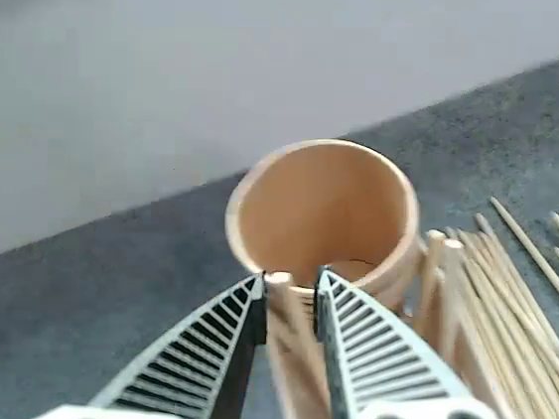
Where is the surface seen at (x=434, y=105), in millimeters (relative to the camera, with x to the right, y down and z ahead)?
(160, -107, 464)

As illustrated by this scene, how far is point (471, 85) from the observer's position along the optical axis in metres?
0.459

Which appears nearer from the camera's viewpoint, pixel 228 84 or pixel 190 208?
pixel 228 84

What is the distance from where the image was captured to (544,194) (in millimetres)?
365

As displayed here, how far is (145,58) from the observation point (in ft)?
1.237

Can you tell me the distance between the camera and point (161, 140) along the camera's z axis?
0.438m

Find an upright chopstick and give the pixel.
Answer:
(279, 280)

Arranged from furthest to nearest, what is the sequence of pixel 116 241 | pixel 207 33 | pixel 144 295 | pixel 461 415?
pixel 116 241
pixel 144 295
pixel 207 33
pixel 461 415

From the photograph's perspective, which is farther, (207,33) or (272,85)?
(272,85)

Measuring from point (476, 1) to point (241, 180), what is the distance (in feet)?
0.887

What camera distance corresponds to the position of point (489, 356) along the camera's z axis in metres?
0.300

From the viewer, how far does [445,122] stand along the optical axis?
1.457 feet

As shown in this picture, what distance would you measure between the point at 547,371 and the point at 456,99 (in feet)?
0.917

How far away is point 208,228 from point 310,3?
22.0 centimetres

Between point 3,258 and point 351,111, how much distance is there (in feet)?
1.313

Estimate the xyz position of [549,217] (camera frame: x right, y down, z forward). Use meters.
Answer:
(0.212, 0.007, 0.351)

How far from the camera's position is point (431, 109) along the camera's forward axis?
1.514 feet

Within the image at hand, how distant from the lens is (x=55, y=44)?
0.356 meters
